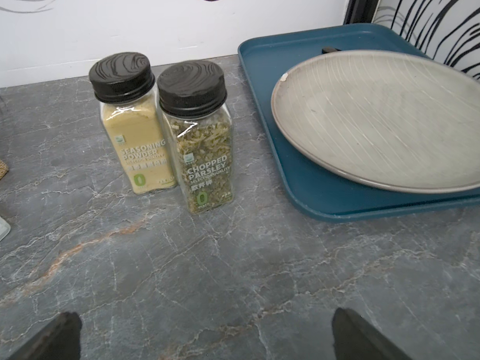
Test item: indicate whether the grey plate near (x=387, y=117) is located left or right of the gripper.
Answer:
right
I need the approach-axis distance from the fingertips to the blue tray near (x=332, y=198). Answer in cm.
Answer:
about 11.9 cm
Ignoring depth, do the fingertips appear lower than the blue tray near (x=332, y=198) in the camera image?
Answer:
yes
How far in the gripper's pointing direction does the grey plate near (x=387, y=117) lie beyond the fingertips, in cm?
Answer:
about 19.3 cm
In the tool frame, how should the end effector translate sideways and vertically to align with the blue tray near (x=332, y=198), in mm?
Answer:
right 99 mm and down 23 mm
